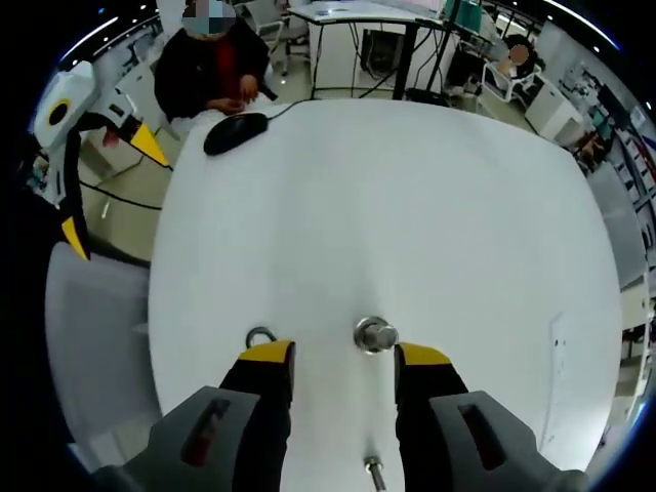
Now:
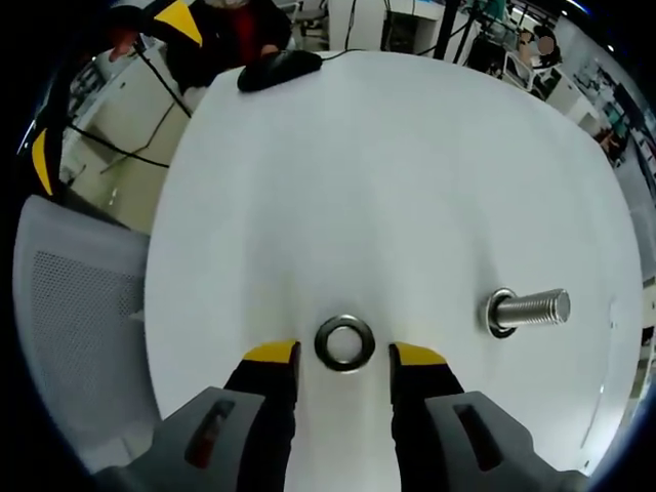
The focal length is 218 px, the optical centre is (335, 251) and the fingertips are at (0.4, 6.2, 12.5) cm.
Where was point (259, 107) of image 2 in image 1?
[225, 166]
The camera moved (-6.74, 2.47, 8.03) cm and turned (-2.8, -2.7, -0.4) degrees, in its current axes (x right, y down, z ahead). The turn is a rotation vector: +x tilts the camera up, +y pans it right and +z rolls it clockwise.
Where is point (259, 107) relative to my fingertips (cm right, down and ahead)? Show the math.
Same point in image 1: (225, 166)
Lens distortion: too large to triangulate
Depth by eye: about 18.7 cm
Right of the camera: about -8.2 cm
Down from the camera: about -15.5 cm
From the fingertips = (right, down, depth) - fingertips = (-8.2, -15.5, 18.7) - (0.4, 6.2, 12.5) = (-8.6, -21.7, 6.2) cm
Would closing now pinch that exact spot? no
